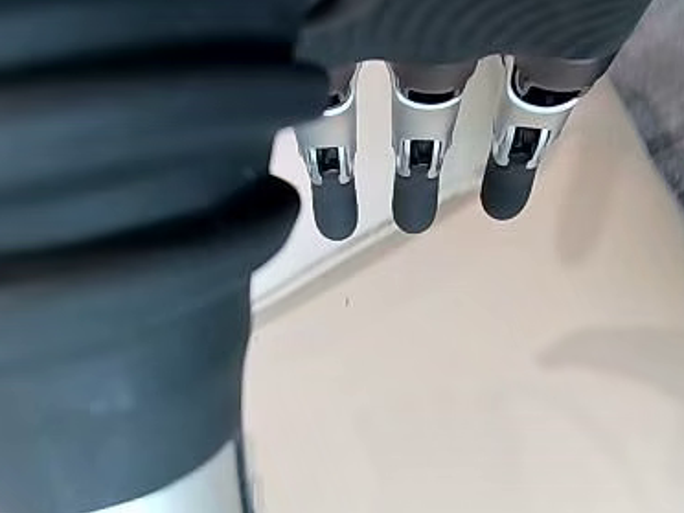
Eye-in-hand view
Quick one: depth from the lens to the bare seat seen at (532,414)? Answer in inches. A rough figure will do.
10 inches
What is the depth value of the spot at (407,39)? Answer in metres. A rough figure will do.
0.08 metres
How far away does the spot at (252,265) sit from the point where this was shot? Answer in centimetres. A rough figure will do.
6 centimetres
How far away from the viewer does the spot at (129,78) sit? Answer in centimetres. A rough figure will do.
5 centimetres
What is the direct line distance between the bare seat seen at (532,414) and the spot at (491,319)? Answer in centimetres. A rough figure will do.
5 centimetres
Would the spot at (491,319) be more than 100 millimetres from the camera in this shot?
yes
